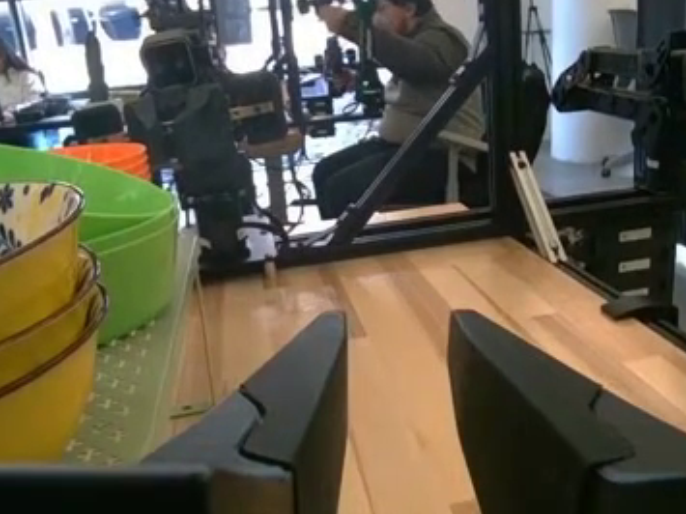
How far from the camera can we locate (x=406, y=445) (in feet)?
1.371

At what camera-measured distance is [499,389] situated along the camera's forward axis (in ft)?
0.267

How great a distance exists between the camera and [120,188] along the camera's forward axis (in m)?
0.346

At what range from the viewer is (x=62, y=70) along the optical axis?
421.7cm

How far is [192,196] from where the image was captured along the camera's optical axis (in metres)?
0.721

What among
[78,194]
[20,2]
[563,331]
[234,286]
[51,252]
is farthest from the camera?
[20,2]

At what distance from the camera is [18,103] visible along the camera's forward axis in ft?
13.833

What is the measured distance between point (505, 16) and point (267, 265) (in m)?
0.400

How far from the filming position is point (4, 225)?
0.685 ft

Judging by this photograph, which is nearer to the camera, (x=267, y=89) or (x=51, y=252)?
(x=51, y=252)

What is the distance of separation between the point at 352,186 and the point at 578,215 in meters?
1.418

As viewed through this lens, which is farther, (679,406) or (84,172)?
(679,406)

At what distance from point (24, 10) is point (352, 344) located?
451.7 cm

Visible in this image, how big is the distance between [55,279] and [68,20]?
4.672m

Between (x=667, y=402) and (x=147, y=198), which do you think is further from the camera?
(x=667, y=402)

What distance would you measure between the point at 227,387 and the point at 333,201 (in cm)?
171.8

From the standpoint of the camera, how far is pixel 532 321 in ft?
1.866

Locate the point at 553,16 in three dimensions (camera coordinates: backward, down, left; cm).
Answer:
(-377.0, -147.6, -129.2)

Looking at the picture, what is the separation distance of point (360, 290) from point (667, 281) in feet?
1.474

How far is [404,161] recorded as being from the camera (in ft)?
2.503

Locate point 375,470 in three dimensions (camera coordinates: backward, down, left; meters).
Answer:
(-0.395, 0.133, -0.021)

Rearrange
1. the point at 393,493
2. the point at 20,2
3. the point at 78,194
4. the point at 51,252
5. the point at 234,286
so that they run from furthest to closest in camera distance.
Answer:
the point at 20,2, the point at 234,286, the point at 393,493, the point at 78,194, the point at 51,252

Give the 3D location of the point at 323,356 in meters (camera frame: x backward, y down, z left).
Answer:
(-0.086, 0.013, 0.003)
